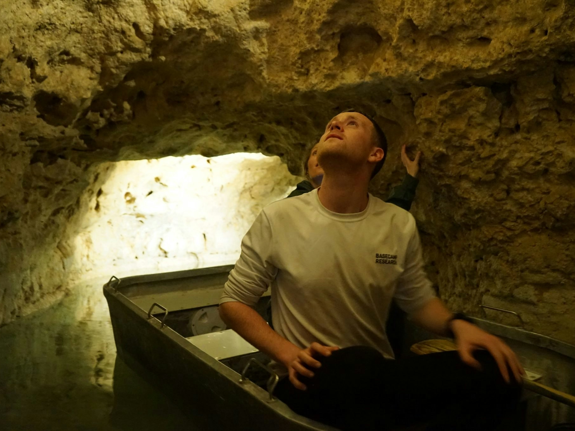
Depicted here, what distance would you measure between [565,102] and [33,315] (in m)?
3.46

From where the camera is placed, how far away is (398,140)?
112 inches

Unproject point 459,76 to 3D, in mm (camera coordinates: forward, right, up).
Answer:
(2315, 741, 599)

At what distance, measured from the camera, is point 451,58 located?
2.29 metres

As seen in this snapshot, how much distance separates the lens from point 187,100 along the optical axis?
3.42 meters

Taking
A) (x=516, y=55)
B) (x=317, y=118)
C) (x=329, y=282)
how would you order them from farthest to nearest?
1. (x=317, y=118)
2. (x=516, y=55)
3. (x=329, y=282)

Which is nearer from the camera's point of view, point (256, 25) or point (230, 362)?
point (230, 362)

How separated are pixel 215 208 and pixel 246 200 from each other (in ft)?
1.28

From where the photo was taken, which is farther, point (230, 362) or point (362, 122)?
point (230, 362)

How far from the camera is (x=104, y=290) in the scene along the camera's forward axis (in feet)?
9.60

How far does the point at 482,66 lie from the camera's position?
2.20 meters

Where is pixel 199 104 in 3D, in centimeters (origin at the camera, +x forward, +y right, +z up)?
(343, -55, 70)

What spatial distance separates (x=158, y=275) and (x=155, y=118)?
3.19 ft

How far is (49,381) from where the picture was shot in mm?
2708

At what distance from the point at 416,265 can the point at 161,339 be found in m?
1.13

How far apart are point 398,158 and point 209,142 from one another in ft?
5.79

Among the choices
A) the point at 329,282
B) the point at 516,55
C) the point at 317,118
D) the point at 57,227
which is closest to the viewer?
the point at 329,282

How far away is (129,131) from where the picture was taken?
341 centimetres

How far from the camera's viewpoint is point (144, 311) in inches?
97.2

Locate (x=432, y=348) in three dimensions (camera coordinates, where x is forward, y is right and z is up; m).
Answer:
(2.06, 0.56, -0.51)

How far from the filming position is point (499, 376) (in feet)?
4.40

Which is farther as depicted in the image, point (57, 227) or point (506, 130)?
point (57, 227)

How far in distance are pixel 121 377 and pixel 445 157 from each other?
76.2 inches
